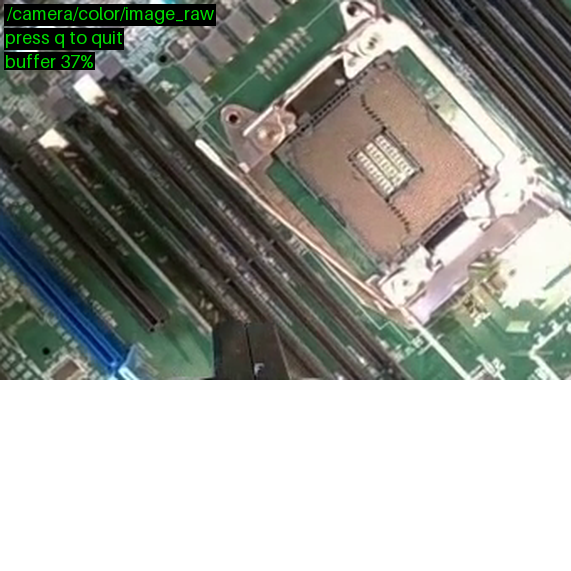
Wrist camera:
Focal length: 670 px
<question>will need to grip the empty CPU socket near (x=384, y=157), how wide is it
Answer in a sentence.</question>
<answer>My estimate is 0.059 m.</answer>
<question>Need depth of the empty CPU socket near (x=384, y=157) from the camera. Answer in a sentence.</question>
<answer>The depth is 0.232 m.</answer>
